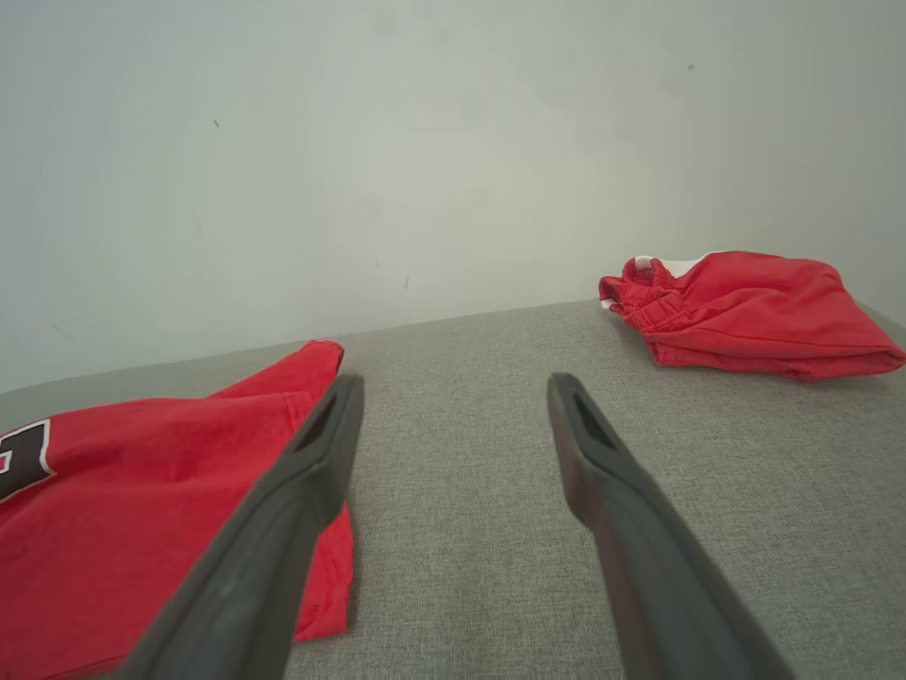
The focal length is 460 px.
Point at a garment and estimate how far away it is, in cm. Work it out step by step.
Location: (733, 310)
Edge pixels: (600, 296), (878, 328)
Span in pixels = √((878 - 600)² + (328 - 296)²) = 280 px
True span ≈ 19.1 cm
Depth = focal length × true span / span in pixels = 460 × 19.1 / 280 = 31.4 cm
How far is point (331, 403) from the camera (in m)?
0.098
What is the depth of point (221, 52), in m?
0.506
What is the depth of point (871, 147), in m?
0.508
